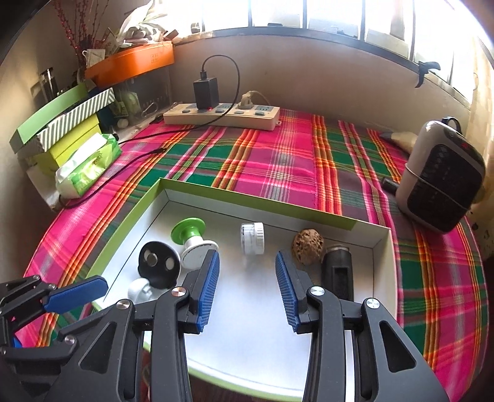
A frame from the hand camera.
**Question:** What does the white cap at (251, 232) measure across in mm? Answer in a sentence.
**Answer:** That'd be about 19 mm.

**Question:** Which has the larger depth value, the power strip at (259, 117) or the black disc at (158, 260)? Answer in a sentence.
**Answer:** That's the power strip.

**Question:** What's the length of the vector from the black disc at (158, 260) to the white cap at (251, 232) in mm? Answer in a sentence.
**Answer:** That's roughly 79 mm.

